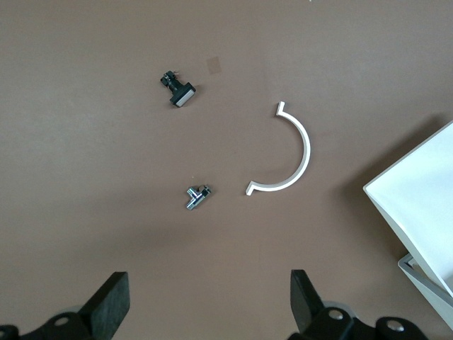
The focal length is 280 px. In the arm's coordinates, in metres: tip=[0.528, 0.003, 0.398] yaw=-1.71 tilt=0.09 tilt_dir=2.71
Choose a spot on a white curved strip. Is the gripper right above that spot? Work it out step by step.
White curved strip: pixel (253, 185)
Spot straight below the gripper: (228, 168)
Gap right in the image ≈ 0.049 m
Gap up in the image ≈ -0.034 m
Image right, in the arm's axes = (cos(yaw), sin(yaw)) = (cos(-1.71), sin(-1.71)) = (-0.139, -0.990)
Image up, in the arm's axes = (-sin(yaw), cos(yaw)) = (0.990, -0.139)
Move = gap right × image right + gap up × image up = 0.049 × (-0.139, -0.990) + (-0.034) × (0.990, -0.139) = (-0.040, -0.044) m
Target = tip + move = (0.528, 0.003) + (-0.040, -0.044) = (0.488, -0.041) m
Distance to move = √((-0.040)² + (-0.044)²) = 0.059 m
Lined up (within 0.02 m)? 0.059 ≥ 0.02, so no
